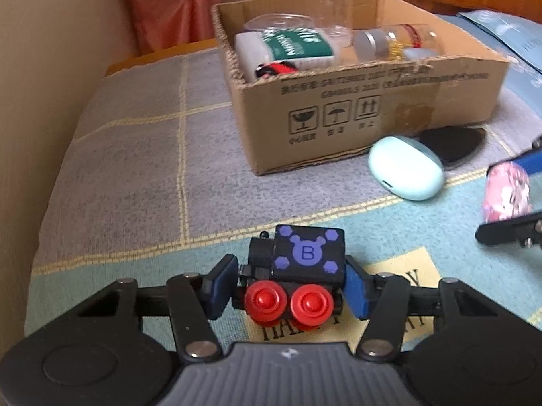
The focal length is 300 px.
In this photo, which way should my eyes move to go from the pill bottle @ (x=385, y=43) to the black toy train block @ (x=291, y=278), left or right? Left
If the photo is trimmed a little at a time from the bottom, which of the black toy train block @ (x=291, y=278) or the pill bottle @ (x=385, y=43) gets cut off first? The black toy train block
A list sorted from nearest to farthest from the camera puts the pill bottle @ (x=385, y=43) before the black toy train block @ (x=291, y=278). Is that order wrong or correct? Wrong
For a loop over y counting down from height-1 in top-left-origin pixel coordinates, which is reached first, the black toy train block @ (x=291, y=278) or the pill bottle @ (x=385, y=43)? The black toy train block
